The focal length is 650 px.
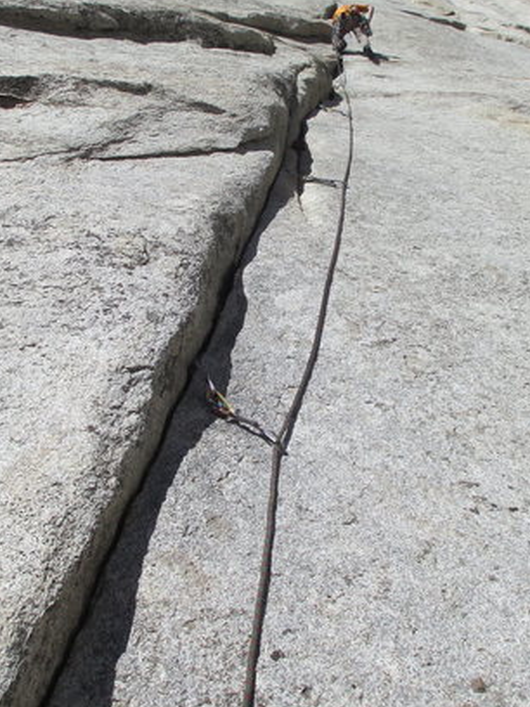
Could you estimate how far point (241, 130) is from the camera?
157 inches

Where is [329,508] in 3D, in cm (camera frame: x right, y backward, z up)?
(22, -219, -52)

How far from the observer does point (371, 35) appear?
29.3ft

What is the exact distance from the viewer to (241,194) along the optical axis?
3374mm

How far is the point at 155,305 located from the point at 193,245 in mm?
495

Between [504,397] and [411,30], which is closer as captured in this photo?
[504,397]

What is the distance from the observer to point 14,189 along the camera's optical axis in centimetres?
302

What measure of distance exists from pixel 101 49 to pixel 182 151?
6.32 feet

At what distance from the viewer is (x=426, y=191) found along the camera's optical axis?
14.8ft

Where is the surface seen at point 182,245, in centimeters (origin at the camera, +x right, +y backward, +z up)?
(-36, -281, 47)

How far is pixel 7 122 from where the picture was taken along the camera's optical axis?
12.0 feet

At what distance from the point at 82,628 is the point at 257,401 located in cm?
107

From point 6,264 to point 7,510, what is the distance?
1192 millimetres

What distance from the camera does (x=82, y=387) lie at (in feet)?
6.75

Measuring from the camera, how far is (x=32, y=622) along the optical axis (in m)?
1.51

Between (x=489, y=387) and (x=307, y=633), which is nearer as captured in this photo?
(x=307, y=633)

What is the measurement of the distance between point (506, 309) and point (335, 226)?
3.83 ft

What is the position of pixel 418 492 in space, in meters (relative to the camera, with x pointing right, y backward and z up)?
(0.54, -2.26, -0.48)

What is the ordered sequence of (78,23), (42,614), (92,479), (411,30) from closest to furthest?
(42,614)
(92,479)
(78,23)
(411,30)

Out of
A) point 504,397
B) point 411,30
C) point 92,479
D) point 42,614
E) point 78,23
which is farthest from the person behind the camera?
point 411,30

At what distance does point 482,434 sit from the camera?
8.26ft

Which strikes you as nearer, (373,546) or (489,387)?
(373,546)

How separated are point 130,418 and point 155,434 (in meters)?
0.23
